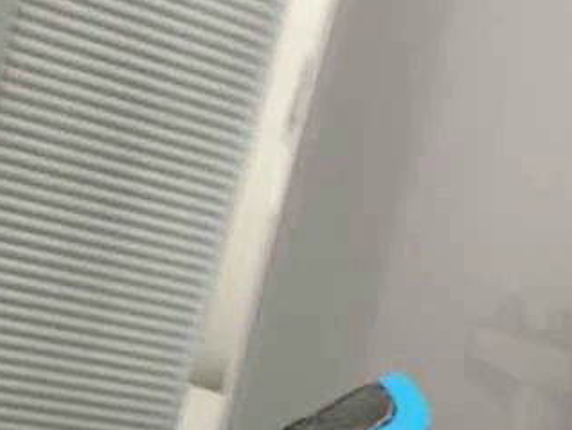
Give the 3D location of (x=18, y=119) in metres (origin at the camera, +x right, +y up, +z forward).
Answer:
(-0.128, 0.045, 0.393)

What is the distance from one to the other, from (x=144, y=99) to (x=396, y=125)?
0.481 ft

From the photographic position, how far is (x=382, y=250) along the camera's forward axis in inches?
12.39

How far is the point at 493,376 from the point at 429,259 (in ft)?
0.185

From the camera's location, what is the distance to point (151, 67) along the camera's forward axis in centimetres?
40.3

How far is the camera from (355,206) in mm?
315

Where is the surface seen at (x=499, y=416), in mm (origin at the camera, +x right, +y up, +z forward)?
(89, -84, 317)

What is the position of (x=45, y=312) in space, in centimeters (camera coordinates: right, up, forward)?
(-12.2, -5.0, 40.2)

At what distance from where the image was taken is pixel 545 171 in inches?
12.33

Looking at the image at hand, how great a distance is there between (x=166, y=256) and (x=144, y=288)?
2.0 centimetres

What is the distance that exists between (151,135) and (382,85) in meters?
0.140

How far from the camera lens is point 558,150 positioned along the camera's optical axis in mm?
313

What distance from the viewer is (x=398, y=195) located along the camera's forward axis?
314 mm

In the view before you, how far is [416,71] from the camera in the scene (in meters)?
0.314

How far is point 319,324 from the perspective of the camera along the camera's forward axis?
0.316m

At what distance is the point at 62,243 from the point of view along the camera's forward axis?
0.401 metres

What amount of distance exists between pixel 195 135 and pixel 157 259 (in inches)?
2.64

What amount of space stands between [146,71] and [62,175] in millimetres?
67
